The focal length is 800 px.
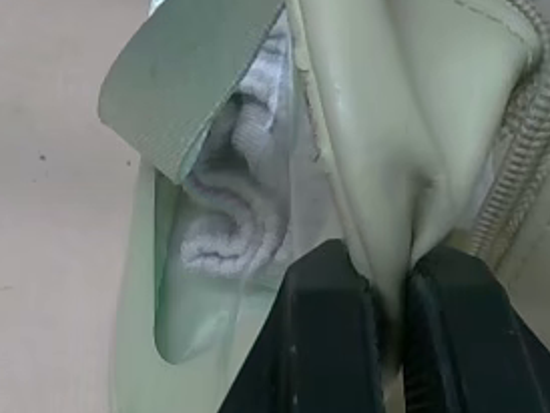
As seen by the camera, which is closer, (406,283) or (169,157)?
(406,283)

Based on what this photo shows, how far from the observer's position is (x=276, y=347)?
0.247 feet

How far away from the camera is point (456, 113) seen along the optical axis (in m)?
0.093

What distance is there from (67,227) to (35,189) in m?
0.014

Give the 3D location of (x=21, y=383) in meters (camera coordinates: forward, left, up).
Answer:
(0.201, 0.063, -0.044)

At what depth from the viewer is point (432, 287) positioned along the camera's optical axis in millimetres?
79

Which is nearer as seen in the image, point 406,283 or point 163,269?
point 406,283

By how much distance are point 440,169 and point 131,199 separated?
0.151 metres

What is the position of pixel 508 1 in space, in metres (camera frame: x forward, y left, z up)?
(0.097, -0.029, 0.026)

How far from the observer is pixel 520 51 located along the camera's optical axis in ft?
0.308

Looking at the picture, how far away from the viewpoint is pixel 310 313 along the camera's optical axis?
7.5 cm

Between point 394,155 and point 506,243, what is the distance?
0.023 m

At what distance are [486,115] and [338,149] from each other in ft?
0.066

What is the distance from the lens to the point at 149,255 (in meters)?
0.218

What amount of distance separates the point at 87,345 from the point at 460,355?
0.155m

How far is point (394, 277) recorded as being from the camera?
0.085m

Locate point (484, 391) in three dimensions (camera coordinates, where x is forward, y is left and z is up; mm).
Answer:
(67, -18, -16)

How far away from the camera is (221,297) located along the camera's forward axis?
0.202 metres

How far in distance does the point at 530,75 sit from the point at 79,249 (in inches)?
6.04

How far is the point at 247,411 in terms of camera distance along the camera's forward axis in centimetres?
7.0
